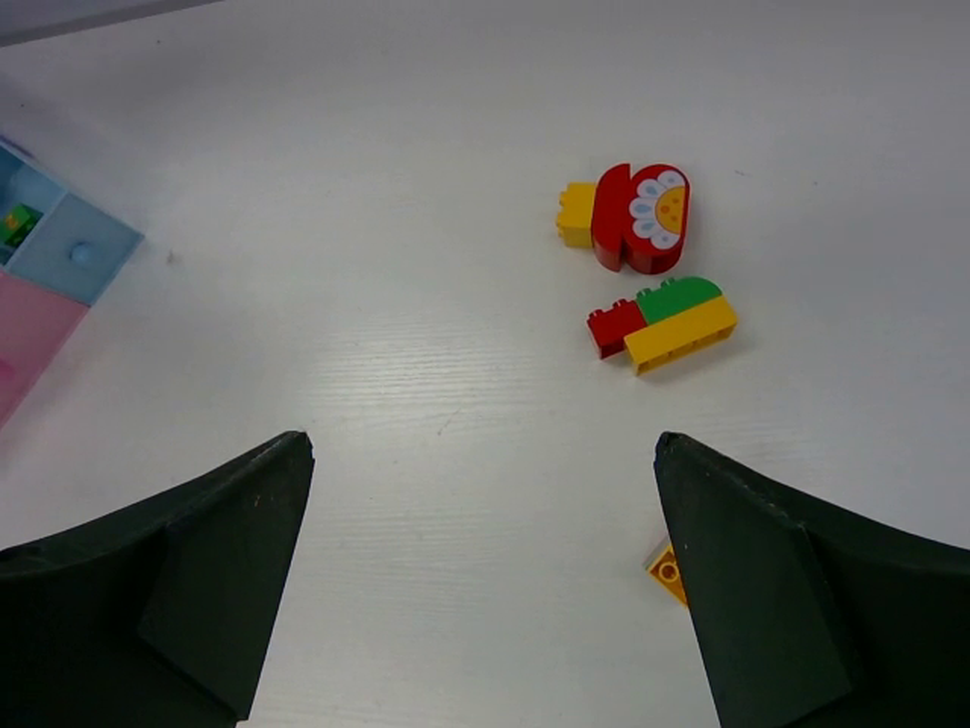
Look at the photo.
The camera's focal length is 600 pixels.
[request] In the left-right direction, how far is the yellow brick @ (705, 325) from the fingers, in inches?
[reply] right by 5.1 in
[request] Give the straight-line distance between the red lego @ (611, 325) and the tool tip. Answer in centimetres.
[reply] 22.8 cm
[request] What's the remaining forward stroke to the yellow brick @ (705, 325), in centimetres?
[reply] 16.2 cm
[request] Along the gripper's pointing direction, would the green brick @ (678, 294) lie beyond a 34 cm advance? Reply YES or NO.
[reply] NO
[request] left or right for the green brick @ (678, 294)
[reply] right
